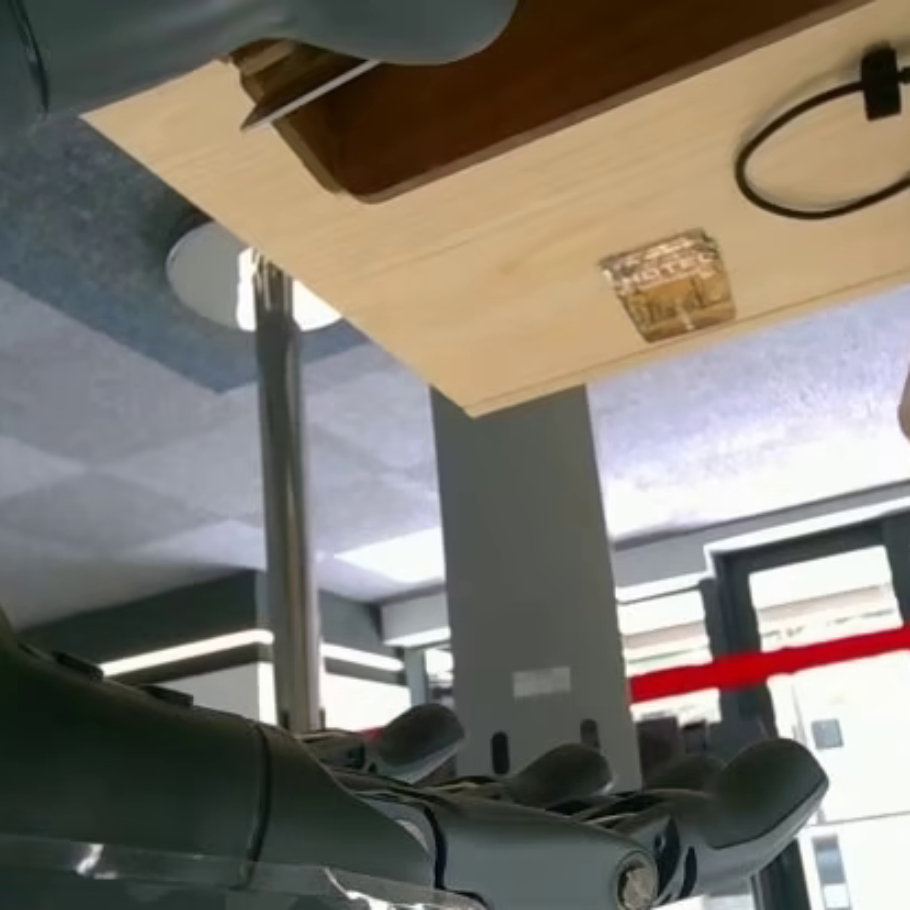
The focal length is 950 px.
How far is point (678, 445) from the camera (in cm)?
265.6
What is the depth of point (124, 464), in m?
2.327
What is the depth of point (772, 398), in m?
2.455
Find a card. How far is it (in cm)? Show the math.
Location: (669, 286)
Edge pixels: (621, 304), (726, 271)
Span in the image = sqrt((726 - 621)^2 + (304 - 271)^2) = 110 px
Actual span: about 5.8 cm
Depth = focal length * actual span / span in the image = 950 * 5.8 / 110 = 50.1 cm
